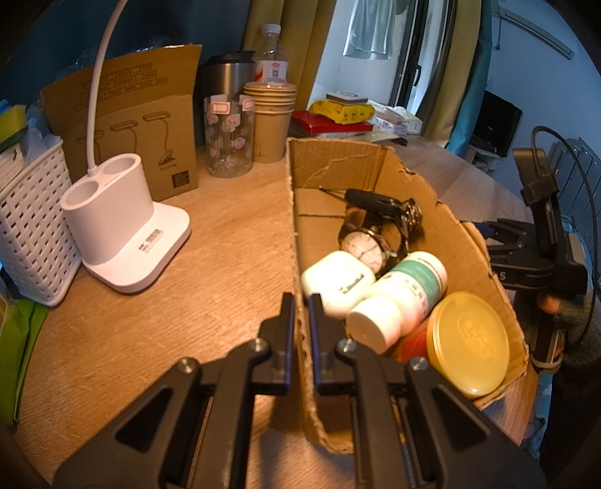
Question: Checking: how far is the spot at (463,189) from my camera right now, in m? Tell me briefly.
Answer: Approximately 0.371 metres.

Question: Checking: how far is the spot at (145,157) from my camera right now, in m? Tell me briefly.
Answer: Approximately 0.192 metres.

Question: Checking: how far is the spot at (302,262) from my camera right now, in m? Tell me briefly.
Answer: Approximately 0.192 metres.

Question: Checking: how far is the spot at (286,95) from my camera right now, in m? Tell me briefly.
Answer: Approximately 0.257 metres.

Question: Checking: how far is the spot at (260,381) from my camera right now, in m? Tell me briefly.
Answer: Approximately 0.065 metres.

